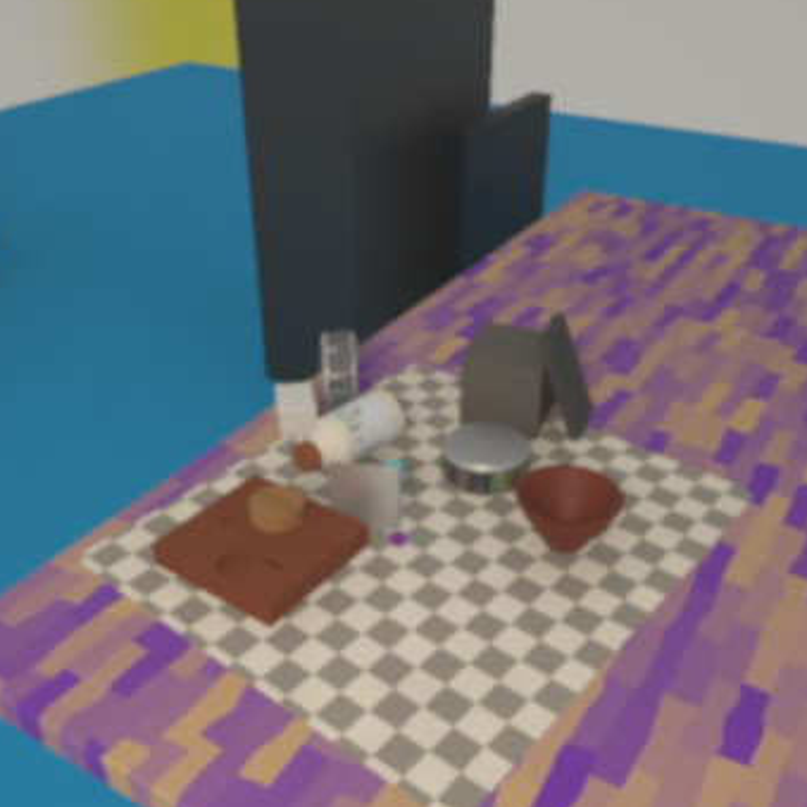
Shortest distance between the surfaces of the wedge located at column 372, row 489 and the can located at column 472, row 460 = 59 mm
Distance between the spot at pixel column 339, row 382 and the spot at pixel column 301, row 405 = 46 mm
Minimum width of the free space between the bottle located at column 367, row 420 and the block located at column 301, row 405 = 29 mm
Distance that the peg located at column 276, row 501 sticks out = 14 mm
